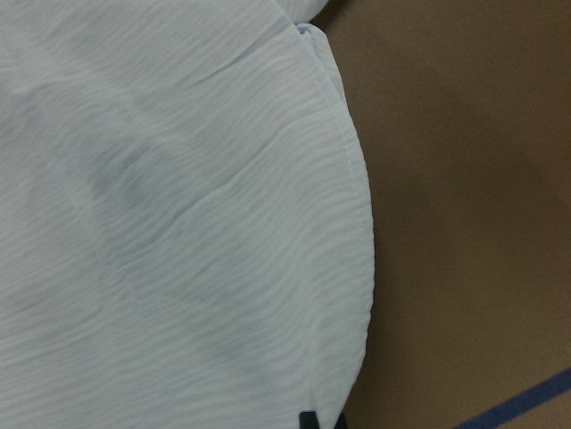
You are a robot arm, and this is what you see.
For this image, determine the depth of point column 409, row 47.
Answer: 9.0 in
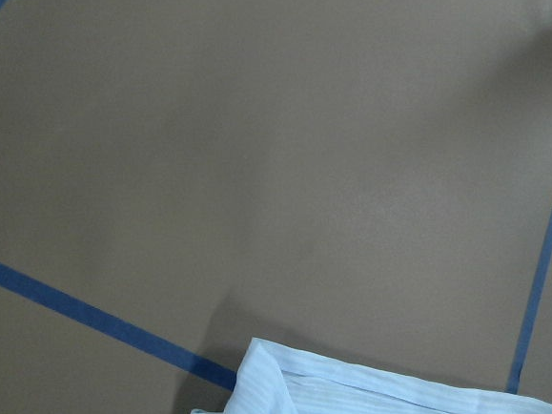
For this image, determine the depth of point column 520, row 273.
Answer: 12.8 in
